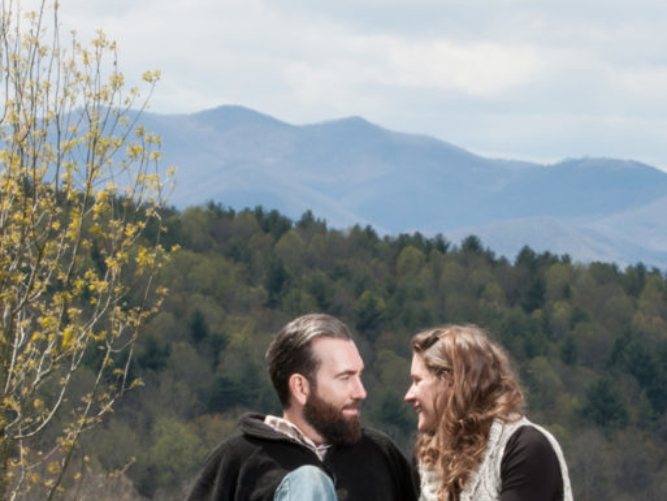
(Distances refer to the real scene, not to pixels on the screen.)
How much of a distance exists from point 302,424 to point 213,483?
19.9 inches

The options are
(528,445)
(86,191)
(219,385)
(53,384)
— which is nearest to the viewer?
(528,445)

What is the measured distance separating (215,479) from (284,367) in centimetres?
62

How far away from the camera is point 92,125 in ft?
61.7

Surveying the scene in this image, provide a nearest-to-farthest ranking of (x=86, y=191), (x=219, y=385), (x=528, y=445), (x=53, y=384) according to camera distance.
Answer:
(x=528, y=445) < (x=86, y=191) < (x=53, y=384) < (x=219, y=385)

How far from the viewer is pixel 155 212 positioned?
19476mm

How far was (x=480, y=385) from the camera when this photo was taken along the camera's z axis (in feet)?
21.8

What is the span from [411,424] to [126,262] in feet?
189

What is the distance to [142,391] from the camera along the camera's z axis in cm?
7843

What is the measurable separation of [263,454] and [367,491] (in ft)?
1.74

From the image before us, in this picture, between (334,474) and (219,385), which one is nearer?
(334,474)

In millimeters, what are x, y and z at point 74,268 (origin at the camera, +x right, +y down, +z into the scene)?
(-3573, 259, 19490)

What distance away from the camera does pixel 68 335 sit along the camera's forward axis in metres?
17.5

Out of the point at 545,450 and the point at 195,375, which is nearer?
the point at 545,450

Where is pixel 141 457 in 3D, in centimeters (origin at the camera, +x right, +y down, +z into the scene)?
(-943, 1016, 6847)

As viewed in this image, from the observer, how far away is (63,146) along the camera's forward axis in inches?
731

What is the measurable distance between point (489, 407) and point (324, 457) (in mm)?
829

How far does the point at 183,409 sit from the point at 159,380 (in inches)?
95.4

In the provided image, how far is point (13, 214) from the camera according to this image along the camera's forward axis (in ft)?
59.6

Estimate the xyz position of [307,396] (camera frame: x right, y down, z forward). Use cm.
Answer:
(-12, 70, 664)

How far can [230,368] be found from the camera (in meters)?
78.1

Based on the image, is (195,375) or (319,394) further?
(195,375)

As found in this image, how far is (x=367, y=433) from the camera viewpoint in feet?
22.5
